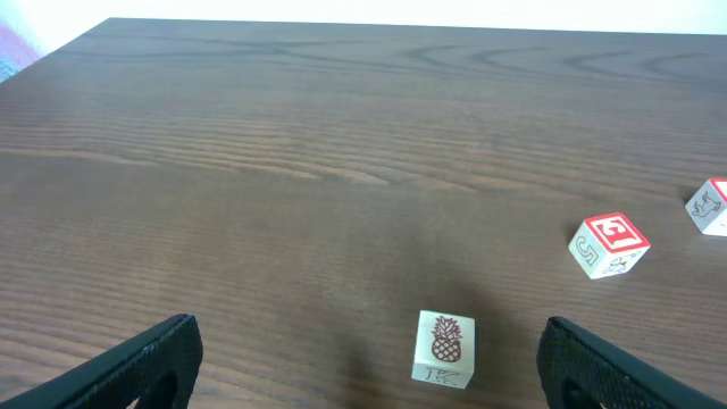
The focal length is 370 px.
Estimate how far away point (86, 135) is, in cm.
38.5
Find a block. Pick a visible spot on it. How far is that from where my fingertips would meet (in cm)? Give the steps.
Where the fingertips would meet: at (362, 335), depth ≈ 9.5 cm
Block: at (443, 368), depth ≈ 18.7 cm
Ahead = object depth − fingertip depth = 18.7 − 9.5 = 9.2 cm
Right of the fingertips ≈ 4.0 cm
Down from the fingertips ≈ 5.0 cm
Total distance = √(ahead² + right² + down²) = √(9.2² + 4.0² + 5.0²) = 11.2 cm
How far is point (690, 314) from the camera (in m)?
0.232
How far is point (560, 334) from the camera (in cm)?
8.5
